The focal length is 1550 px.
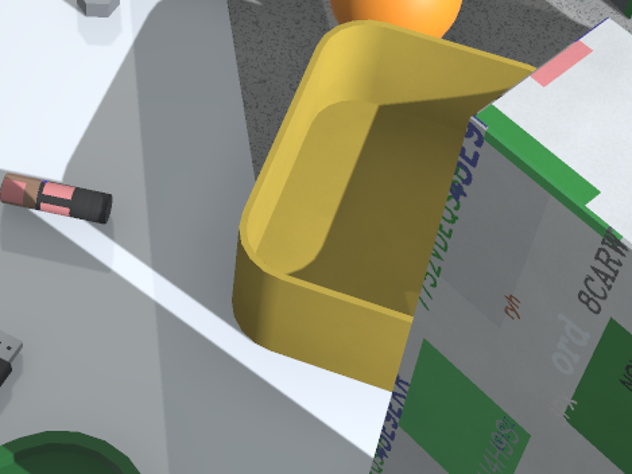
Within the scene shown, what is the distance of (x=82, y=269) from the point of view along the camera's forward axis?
0.694m

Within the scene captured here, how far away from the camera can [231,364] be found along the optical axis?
674 millimetres

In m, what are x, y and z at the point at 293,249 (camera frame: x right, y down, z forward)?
(-0.010, 0.006, 0.707)

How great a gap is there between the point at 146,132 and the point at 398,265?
13.9 cm

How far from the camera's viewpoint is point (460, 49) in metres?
0.713

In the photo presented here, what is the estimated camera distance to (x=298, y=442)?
2.151 feet

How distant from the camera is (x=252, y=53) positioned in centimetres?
77.7

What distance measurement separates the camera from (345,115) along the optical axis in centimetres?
75.5

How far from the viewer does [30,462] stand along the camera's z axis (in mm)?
634

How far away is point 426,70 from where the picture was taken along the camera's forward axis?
2.399ft

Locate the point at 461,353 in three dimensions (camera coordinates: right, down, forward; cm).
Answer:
(4.2, 3.4, 45.1)

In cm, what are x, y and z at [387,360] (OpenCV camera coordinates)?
(3.0, 5.2, 65.4)

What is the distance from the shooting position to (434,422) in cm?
48.7
